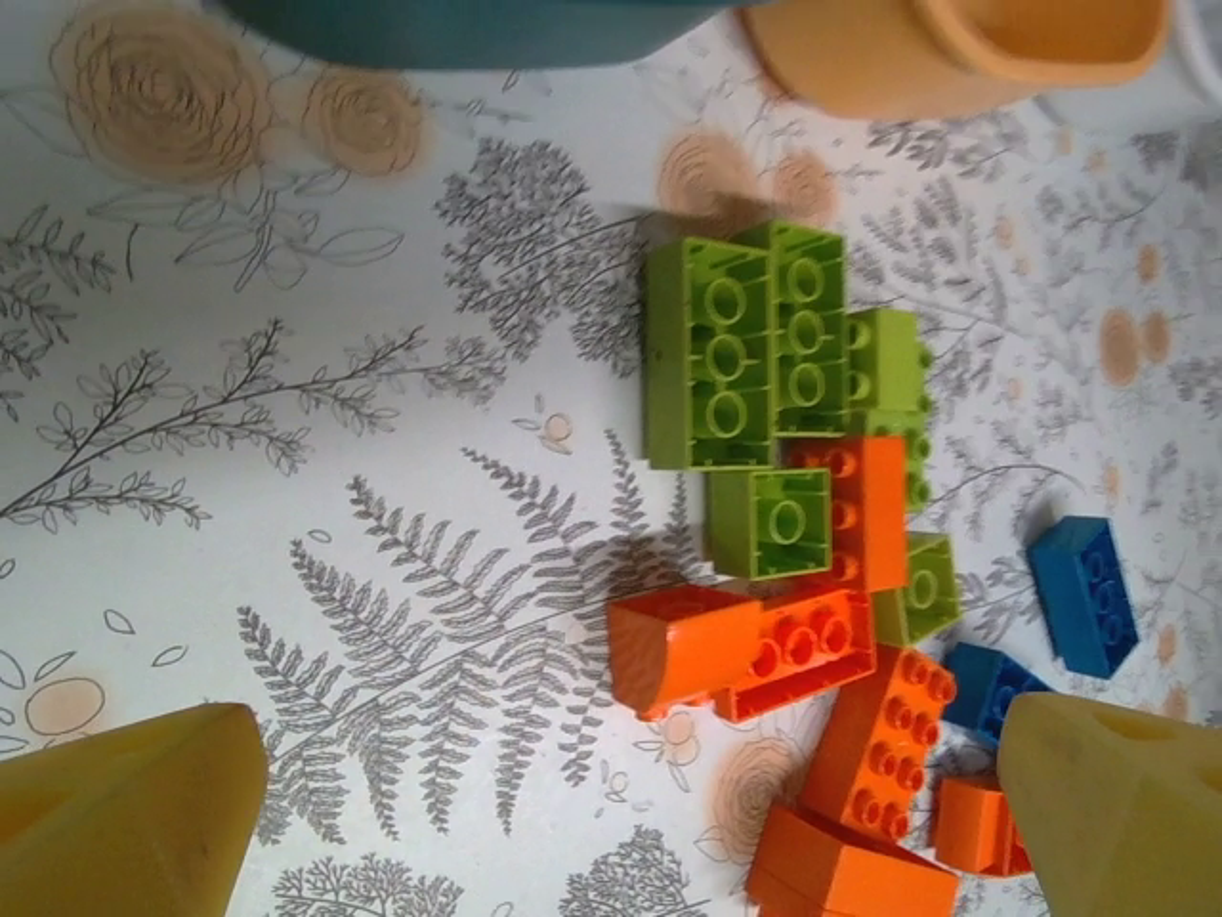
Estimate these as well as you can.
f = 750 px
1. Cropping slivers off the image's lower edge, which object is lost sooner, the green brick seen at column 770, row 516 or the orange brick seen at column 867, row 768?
the orange brick
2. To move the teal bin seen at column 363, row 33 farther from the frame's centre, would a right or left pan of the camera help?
right
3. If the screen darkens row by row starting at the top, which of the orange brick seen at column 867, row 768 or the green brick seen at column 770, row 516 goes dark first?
the green brick
